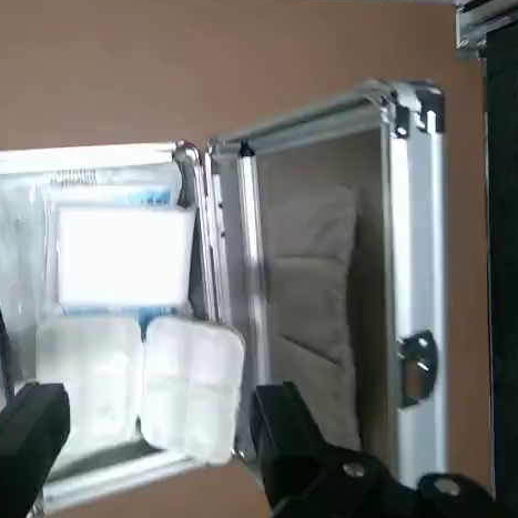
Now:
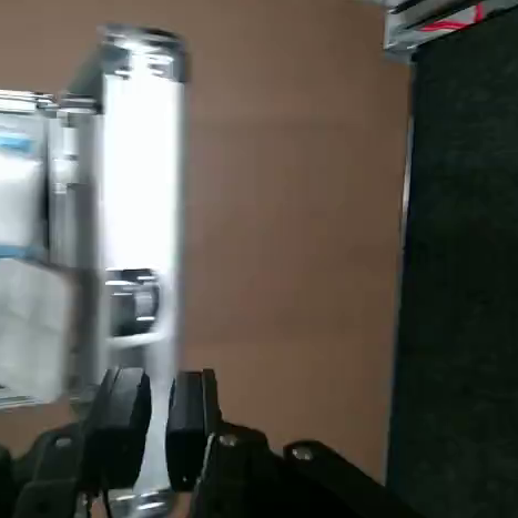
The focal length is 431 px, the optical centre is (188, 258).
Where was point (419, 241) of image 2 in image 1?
[503, 235]
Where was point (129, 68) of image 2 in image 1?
[408, 126]
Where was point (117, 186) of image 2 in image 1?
[402, 252]
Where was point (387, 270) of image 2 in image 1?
[477, 268]
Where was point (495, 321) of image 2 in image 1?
out of view
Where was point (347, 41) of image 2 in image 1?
[421, 45]
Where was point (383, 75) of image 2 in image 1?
[456, 75]
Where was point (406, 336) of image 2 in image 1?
[500, 332]
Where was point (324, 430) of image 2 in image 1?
hidden
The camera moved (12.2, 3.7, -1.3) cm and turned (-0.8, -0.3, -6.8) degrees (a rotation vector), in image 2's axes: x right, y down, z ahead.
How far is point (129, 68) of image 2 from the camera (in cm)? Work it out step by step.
Match in image 1: (408, 126)
Lens distortion: small
Corrected for the turn = (408, 126) rotated by (0.8, 0.3, 6.8) degrees = (426, 146)
Shift in x = 426 - 129 = 297 px
Pixels from centre = 426 - 188 = 238 px
Depth = (focal length * move right - pixels from centre * move ahead) / shift = (431 * 12.2 - 238 * (-1.3)) / 297 = (5258.2 - (-309.4)) / 297 = 5567.6 / 297 = 18.7 cm
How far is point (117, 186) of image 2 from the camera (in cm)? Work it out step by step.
Match in image 1: (402, 252)
Lens distortion: small
Corrected for the turn = (402, 252) rotated by (0.8, 0.3, 6.8) degrees = (404, 272)
Shift in x = 404 - 117 = 287 px
Pixels from centre = 404 - 188 = 216 px
Depth = (focal length * move right - pixels from centre * move ahead) / shift = (431 * 12.2 - 216 * (-1.3)) / 287 = (5258.2 - (-280.8)) / 287 = 5539 / 287 = 19.3 cm
